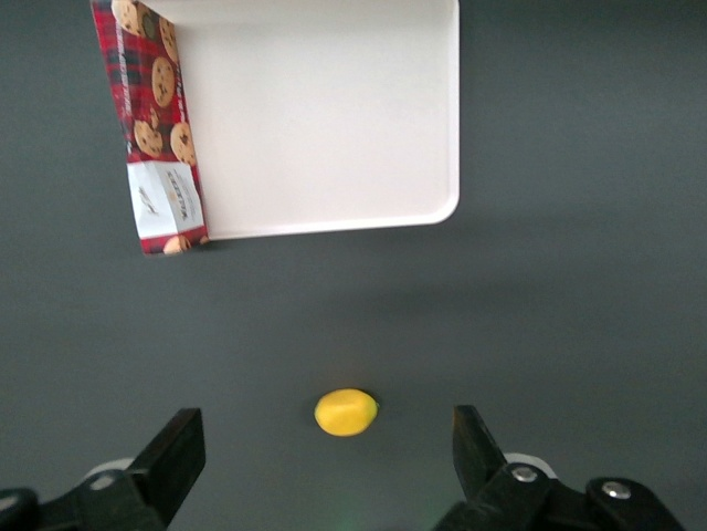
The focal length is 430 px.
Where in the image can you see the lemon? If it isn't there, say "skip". <345, 413>
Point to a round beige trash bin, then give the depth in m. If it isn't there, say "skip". skip
